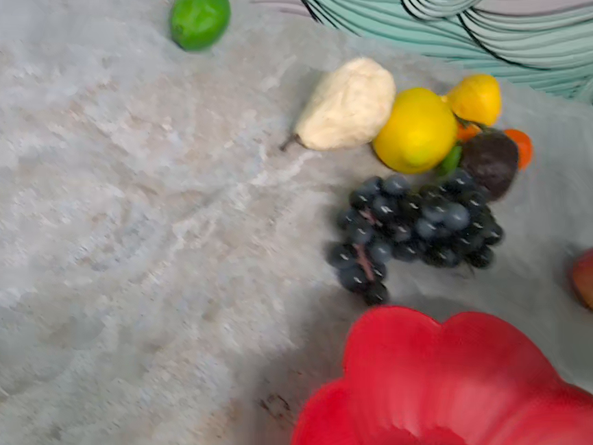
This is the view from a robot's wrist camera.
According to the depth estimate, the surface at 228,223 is 35.3 cm from the camera.
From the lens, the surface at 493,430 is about 34.4 cm away.
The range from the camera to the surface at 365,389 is 29.9 cm.
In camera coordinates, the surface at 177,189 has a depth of 34.8 cm.
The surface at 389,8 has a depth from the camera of 60.9 cm.
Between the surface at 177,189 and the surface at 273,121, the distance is 13.2 cm.
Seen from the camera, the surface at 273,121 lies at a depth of 44.1 cm.
